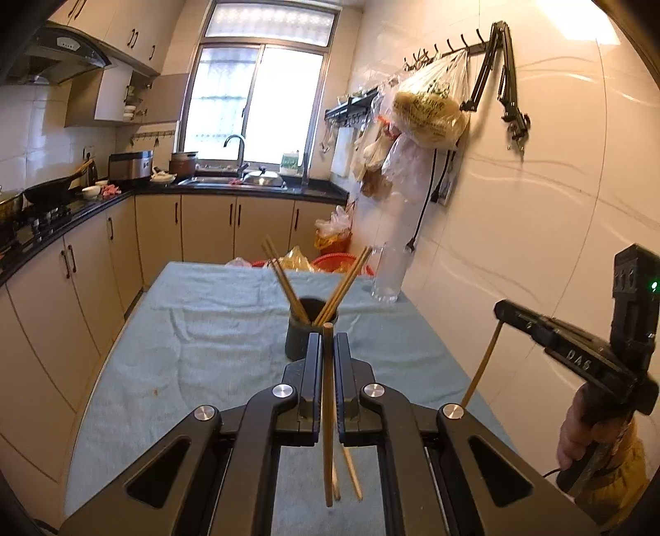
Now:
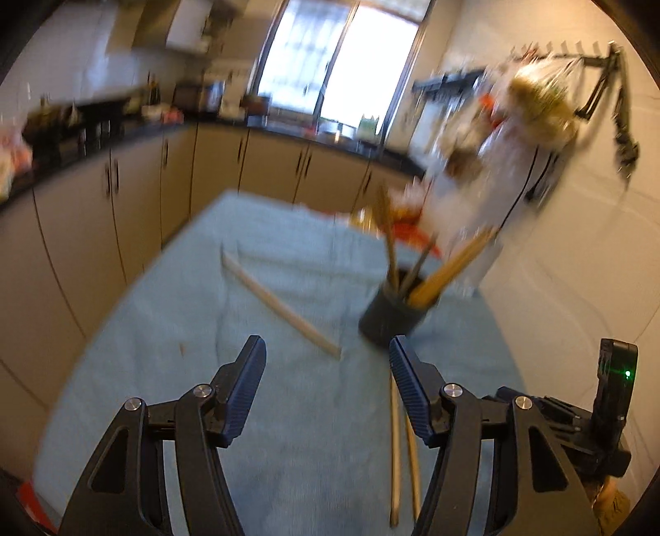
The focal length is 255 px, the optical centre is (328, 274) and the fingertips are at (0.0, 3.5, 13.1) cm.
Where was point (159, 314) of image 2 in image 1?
[135, 371]
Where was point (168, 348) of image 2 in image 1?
[146, 394]
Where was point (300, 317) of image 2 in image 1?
[238, 353]
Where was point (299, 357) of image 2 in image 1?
[239, 383]
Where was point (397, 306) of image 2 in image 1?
[307, 329]
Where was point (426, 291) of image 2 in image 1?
[327, 312]
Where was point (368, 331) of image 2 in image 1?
[291, 355]
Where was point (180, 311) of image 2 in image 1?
[149, 367]
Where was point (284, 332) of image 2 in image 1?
[226, 367]
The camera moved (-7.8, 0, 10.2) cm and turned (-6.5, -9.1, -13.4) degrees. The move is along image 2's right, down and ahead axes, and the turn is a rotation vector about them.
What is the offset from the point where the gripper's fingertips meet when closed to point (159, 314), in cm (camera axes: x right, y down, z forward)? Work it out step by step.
Same point in image 1: (135, 371)
Lens distortion: too large to triangulate
Depth by eye ≈ 27.2 cm
Right of the camera ≈ -21.7 cm
Down from the camera ≈ 5.1 cm
From the fingertips = (right, down, depth) − fingertips = (-21.7, 5.1, 27.2) − (0.0, 3.5, 13.1) = (-21.7, 1.6, 14.1) cm
Is that point where the fingertips would close? no
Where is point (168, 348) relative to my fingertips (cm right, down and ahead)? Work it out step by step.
Same point in image 1: (146, 394)
Lens distortion: too large to triangulate
Depth by eye ≈ 24.4 cm
Right of the camera ≈ -18.6 cm
Down from the camera ≈ 8.5 cm
From the fingertips = (right, down, depth) − fingertips = (-18.6, 8.5, 24.4) − (0.0, 3.5, 13.1) = (-18.6, 5.0, 11.3) cm
Is that point where the fingertips would close? no
